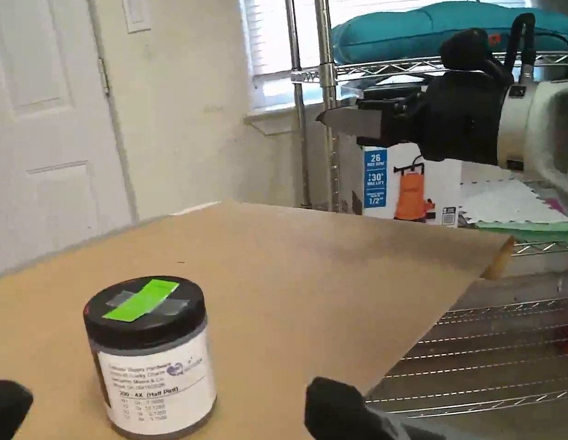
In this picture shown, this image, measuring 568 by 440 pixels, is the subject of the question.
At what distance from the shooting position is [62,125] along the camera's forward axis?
4.399ft

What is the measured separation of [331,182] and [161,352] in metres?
0.743

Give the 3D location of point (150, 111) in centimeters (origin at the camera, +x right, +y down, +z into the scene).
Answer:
(-38.3, -33.7, 133.1)

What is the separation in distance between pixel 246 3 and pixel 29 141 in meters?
0.797

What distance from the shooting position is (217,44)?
4.267 feet

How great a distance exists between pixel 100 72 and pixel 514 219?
115.7cm

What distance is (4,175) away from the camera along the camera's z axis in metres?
1.362

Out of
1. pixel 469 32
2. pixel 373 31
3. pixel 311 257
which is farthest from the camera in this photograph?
pixel 373 31

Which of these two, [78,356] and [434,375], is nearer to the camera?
[78,356]

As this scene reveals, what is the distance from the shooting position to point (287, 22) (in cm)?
124.5

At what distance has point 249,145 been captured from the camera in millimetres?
1382

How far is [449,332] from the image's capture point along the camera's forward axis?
1.631 metres

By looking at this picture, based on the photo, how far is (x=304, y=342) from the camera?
34.7cm

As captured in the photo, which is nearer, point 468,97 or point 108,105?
point 468,97

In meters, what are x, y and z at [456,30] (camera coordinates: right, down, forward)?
(0.335, -0.362, 0.919)

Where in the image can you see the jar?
(151,357)

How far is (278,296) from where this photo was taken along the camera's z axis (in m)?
0.426

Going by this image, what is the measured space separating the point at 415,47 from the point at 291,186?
1.932 feet
